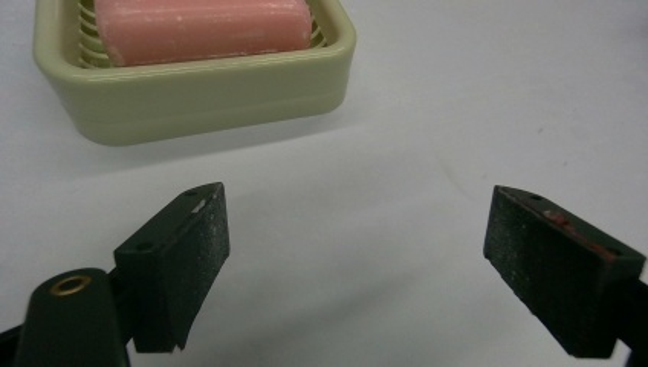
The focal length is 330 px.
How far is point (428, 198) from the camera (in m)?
0.15
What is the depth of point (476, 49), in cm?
21.1
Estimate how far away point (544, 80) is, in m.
0.21
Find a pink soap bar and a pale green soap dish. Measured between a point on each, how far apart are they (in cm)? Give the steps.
Pink soap bar: pixel (153, 31), depth ≈ 11.4 cm
Pale green soap dish: pixel (133, 104), depth ≈ 12.2 cm
Gap across the image ≈ 2.6 cm
Depth gap = 12.2 - 11.4 = 0.8 cm
Distance = √(gap across the image² + depth gap²) = √(2.6² + 0.8²) = 2.7 cm
